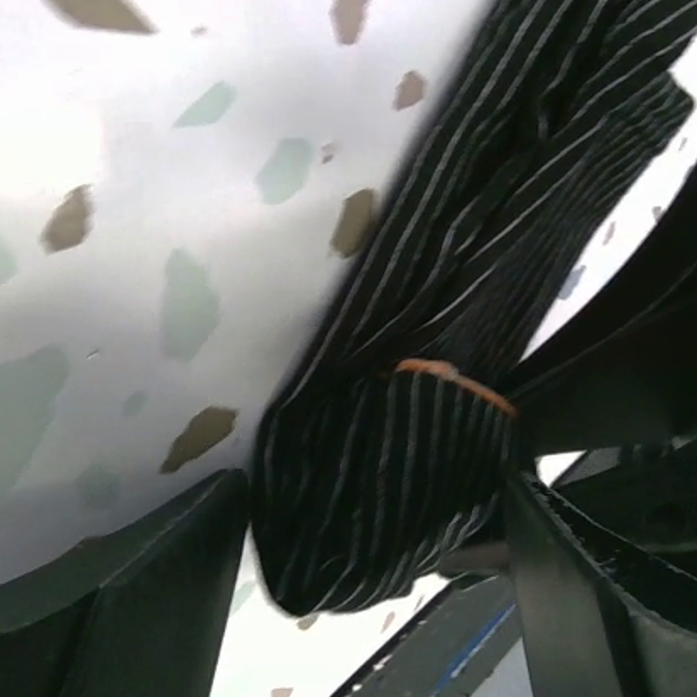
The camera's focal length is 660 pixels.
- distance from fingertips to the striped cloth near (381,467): 11 millimetres.
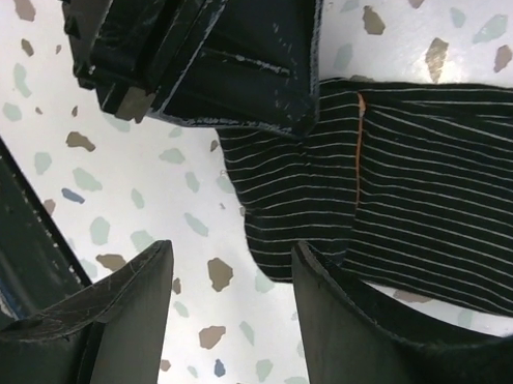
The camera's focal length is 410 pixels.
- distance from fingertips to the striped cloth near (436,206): 95 millimetres.
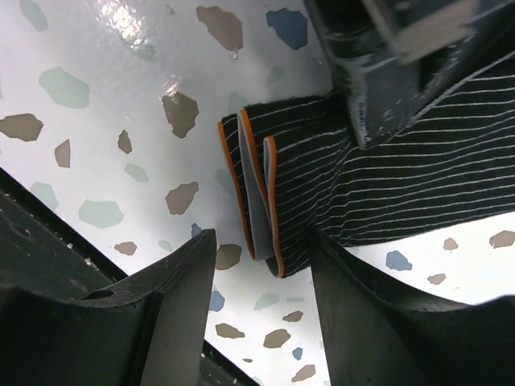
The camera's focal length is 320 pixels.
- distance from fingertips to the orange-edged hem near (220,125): 54 millimetres.
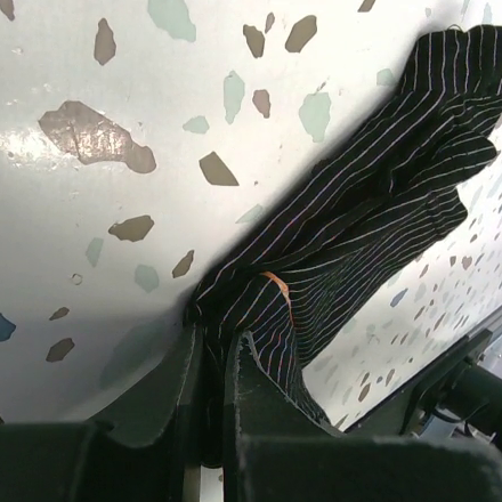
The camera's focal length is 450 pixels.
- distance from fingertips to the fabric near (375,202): 78 millimetres.
